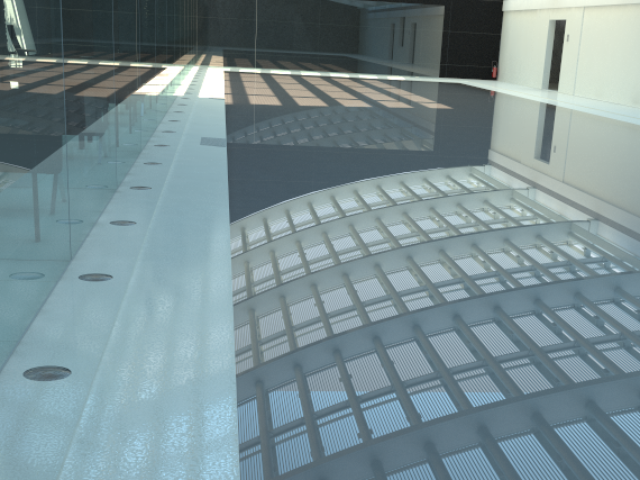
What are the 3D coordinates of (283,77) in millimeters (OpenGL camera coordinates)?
(-1210, 5407, -34052)

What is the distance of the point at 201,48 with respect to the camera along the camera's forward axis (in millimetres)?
37707

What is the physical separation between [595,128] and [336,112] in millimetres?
5065

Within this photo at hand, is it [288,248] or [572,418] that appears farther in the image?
[288,248]

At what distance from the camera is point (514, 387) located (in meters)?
4.37

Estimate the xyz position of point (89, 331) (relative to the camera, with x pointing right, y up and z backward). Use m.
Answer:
(-1.12, -0.44, -4.78)

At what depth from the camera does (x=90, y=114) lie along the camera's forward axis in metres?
7.15

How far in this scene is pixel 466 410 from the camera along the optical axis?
4.05 m

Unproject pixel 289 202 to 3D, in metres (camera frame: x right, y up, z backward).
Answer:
(-0.28, 0.32, -9.01)

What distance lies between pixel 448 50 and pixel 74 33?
114 feet

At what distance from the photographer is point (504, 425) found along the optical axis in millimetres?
3905

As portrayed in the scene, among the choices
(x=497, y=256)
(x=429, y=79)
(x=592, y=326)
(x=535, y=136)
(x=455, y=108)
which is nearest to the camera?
(x=592, y=326)

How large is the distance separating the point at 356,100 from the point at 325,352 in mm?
19485

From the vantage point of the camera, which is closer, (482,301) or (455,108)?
(482,301)

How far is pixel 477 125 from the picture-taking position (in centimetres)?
1862

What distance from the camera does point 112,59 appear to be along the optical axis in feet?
28.4

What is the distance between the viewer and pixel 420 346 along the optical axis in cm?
491

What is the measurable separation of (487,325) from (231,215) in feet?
11.2

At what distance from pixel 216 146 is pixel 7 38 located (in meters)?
8.59

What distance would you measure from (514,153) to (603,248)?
6666 mm

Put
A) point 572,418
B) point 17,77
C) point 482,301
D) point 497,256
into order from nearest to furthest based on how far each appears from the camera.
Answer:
1. point 572,418
2. point 17,77
3. point 482,301
4. point 497,256

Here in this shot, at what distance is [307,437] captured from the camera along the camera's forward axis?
12.1 ft

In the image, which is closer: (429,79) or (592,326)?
(592,326)
